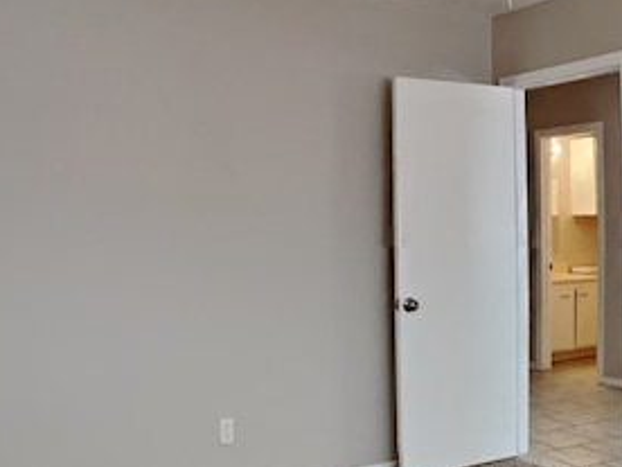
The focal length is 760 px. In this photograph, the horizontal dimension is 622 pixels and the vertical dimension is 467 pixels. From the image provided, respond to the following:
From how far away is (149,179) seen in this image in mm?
3352

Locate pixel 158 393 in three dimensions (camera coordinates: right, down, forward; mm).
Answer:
(-683, 718, 3376)

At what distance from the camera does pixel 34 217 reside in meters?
3.12

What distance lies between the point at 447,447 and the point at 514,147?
5.39 feet

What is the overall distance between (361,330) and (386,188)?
0.75 m

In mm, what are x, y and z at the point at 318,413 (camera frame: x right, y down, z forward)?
(38, 901, 3766)

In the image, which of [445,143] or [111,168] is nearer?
[111,168]

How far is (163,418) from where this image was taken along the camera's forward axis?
11.1ft

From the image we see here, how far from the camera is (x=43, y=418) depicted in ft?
10.3

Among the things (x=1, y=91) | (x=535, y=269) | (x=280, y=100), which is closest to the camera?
(x=1, y=91)

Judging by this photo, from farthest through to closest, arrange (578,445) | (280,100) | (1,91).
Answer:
(578,445)
(280,100)
(1,91)

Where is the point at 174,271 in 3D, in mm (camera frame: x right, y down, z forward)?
(-617, 174, 3409)

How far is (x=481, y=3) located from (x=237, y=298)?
2046 millimetres

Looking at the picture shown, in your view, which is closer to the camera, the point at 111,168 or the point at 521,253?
the point at 111,168

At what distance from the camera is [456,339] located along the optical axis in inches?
155

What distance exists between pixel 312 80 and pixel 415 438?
187cm

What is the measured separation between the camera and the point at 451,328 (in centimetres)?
392

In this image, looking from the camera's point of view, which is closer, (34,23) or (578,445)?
(34,23)

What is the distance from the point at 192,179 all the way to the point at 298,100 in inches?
26.9

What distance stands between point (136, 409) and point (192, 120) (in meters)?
1.32

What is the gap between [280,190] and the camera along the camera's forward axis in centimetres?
367

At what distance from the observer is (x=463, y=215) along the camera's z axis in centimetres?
396

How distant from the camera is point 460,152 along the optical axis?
3.95 metres
